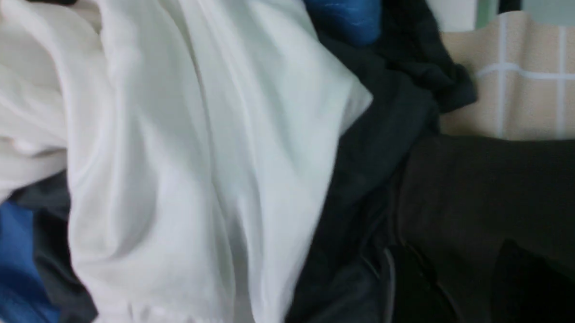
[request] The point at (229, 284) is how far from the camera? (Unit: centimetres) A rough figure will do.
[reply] 15
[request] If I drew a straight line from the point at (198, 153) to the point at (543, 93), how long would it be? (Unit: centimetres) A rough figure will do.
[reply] 17
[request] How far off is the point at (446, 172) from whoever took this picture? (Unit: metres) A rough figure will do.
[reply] 0.20
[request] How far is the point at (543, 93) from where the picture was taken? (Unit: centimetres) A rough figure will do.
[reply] 21
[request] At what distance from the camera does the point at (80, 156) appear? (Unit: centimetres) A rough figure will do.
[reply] 13
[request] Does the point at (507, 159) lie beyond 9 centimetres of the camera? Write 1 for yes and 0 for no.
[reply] 1
